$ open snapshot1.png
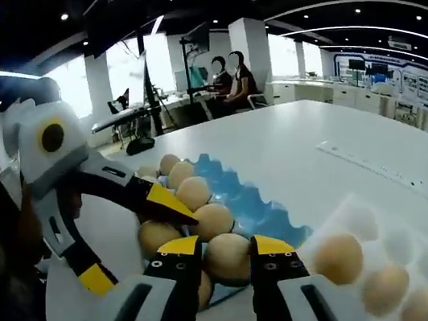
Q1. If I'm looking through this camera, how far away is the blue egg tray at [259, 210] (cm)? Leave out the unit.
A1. 17.5

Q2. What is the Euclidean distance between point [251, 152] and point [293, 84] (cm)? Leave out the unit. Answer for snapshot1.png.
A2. 281.7

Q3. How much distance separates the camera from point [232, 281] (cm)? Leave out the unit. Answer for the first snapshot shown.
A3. 10.1

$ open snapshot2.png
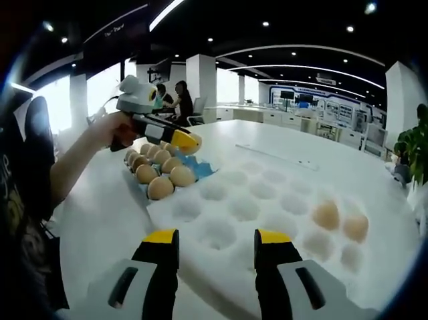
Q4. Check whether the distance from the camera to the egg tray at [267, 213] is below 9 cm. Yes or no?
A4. No.

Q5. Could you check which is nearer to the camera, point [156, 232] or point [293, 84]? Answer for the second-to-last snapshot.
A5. point [156, 232]

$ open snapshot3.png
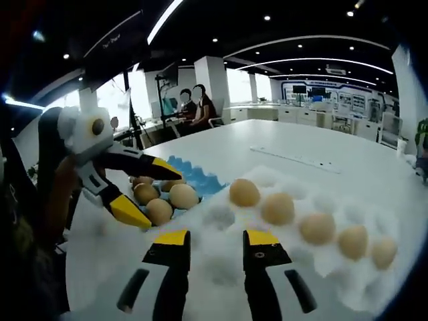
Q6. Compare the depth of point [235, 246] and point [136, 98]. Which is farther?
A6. point [136, 98]

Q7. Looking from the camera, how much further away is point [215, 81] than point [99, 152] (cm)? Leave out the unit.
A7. 364.7

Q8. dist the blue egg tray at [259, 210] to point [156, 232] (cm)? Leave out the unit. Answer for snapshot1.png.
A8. 10.9

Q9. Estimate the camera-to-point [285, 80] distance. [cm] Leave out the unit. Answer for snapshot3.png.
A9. 565.7

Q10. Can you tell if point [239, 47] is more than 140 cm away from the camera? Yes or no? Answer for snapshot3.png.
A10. Yes.

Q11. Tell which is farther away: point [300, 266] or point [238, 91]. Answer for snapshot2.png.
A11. point [238, 91]

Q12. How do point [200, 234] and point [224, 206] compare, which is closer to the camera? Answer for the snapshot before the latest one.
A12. point [200, 234]

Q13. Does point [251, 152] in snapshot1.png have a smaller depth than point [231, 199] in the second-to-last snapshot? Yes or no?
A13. No.

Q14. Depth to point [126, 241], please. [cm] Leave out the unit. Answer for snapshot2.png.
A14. 14.2

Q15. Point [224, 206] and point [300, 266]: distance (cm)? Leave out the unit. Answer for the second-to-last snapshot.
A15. 13.0

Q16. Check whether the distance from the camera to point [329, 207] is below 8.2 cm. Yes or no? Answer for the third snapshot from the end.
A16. No.

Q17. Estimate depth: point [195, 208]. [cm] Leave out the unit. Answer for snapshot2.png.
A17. 17.0

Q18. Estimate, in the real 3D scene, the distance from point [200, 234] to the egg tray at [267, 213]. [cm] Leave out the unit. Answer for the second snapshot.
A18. 8.3

